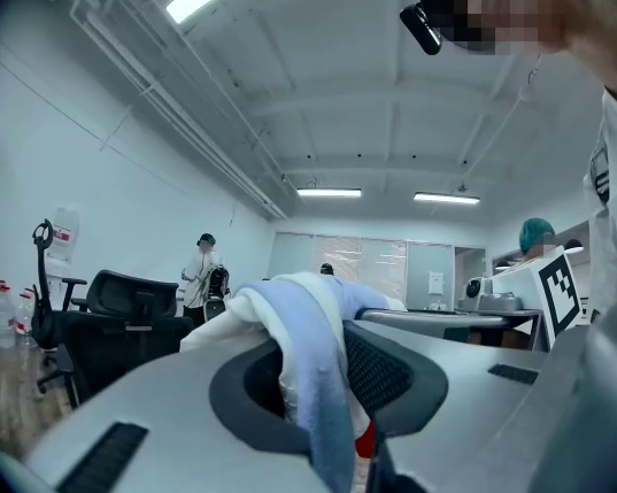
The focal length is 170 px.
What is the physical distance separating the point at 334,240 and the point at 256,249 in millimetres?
1829

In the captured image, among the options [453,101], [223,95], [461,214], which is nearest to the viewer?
[453,101]

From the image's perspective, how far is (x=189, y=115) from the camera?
1.427 meters

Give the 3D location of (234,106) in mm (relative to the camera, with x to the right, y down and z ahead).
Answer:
(-838, -1531, 1512)

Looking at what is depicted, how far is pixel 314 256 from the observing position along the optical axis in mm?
3882

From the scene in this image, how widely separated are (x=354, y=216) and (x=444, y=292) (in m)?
2.541

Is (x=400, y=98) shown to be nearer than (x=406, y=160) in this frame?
Yes

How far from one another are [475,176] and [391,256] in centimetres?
234.9

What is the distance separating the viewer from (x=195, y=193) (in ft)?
7.767

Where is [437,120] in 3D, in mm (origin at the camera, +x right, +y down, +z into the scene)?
(1867, -1850, 1782)

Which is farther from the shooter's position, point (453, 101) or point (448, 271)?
point (448, 271)

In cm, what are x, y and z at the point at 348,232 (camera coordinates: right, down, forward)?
(89.7, -30.7, 378.6)

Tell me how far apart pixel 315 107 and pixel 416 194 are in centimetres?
208.3

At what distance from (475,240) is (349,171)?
10.507 ft

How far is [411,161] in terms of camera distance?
2675 mm

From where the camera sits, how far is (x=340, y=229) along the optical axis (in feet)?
12.662

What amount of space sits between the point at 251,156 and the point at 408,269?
3.991m

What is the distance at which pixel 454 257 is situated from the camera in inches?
117.47

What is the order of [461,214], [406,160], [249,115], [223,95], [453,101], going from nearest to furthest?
[453,101] → [223,95] → [249,115] → [406,160] → [461,214]

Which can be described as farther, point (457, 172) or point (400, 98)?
point (457, 172)

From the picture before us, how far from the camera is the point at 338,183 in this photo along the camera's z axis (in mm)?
3785

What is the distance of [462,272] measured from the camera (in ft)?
9.574

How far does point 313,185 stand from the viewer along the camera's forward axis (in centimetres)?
394.6
